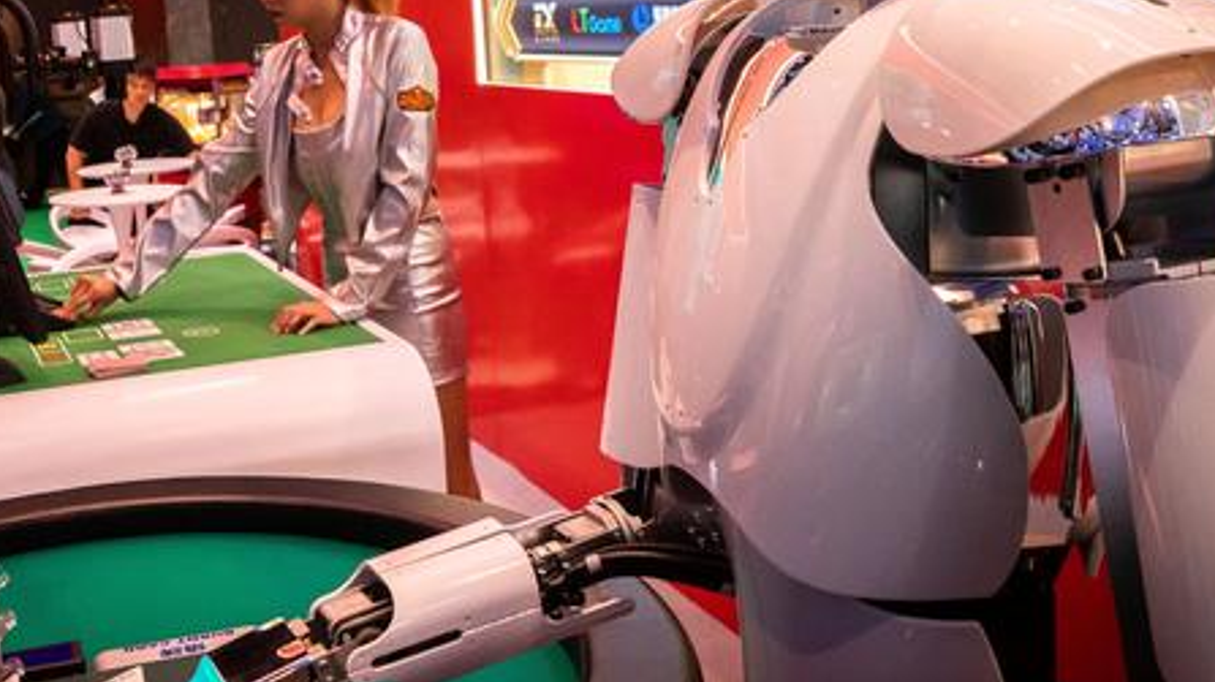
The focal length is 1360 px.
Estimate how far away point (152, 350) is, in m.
2.13
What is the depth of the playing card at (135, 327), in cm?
230.4
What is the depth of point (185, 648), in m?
1.23
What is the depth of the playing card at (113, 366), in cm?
202.1
